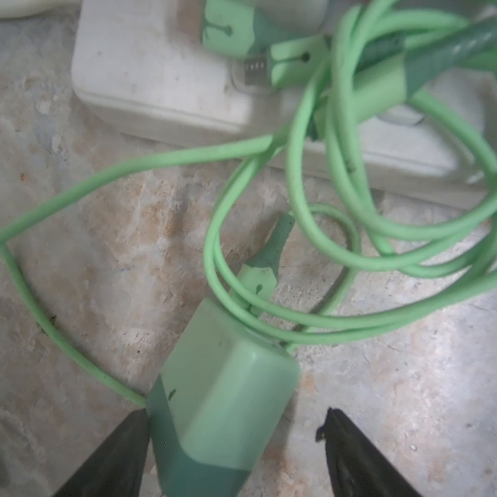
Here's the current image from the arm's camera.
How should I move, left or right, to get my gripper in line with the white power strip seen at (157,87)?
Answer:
left
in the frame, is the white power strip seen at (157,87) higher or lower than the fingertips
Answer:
higher
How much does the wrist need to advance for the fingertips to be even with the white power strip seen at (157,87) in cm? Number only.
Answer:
3.6
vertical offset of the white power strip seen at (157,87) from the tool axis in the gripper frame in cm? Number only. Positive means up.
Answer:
9.4
